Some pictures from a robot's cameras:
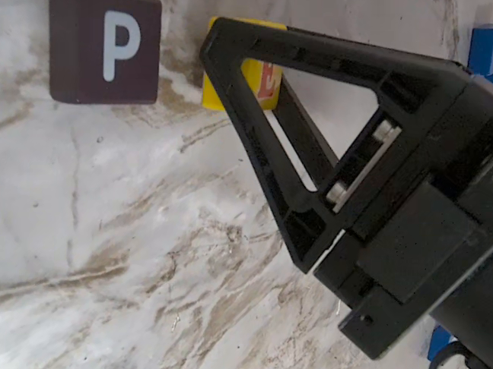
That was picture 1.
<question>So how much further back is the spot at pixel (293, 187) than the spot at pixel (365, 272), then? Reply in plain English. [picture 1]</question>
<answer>28 mm.</answer>
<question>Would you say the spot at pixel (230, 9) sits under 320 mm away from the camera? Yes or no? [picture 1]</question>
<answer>yes</answer>
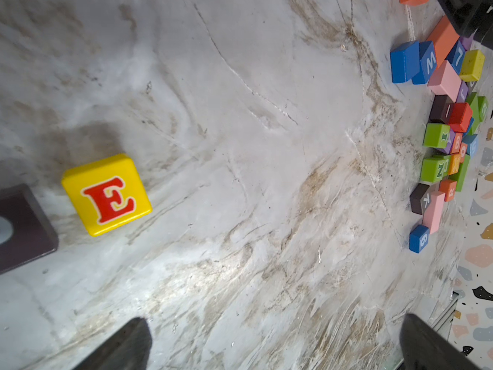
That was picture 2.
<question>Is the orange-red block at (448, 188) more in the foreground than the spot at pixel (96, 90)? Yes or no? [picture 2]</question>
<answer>no</answer>
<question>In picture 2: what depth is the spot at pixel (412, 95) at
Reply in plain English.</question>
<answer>It's 271 mm away.</answer>
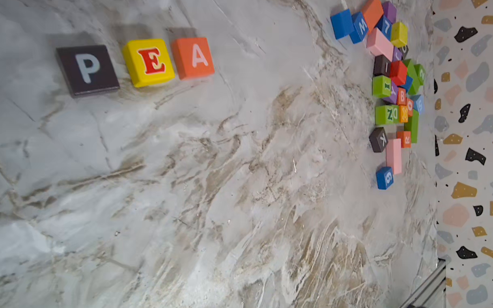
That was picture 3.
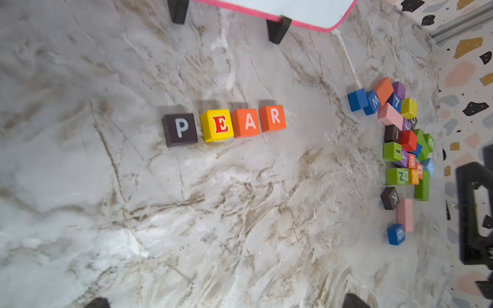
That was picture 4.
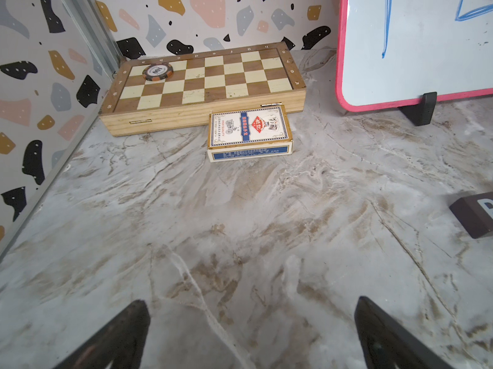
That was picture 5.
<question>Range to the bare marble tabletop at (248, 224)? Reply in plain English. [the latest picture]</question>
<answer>Maybe 183 mm.</answer>
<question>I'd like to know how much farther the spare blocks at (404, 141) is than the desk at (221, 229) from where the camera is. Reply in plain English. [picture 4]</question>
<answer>216 mm, approximately.</answer>
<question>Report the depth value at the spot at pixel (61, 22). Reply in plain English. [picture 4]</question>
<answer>It's about 194 mm away.</answer>
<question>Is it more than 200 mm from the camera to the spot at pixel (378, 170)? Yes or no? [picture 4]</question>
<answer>yes</answer>
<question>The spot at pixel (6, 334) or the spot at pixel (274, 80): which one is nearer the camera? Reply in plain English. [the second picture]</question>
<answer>Closer: the spot at pixel (6, 334)</answer>
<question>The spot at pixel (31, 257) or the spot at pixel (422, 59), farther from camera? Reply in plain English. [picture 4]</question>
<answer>the spot at pixel (422, 59)</answer>
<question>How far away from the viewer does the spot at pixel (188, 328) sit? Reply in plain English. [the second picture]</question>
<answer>It's roughly 185 mm from the lens.</answer>
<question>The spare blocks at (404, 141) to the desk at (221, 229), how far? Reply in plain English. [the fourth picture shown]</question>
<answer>Roughly 403 mm.</answer>
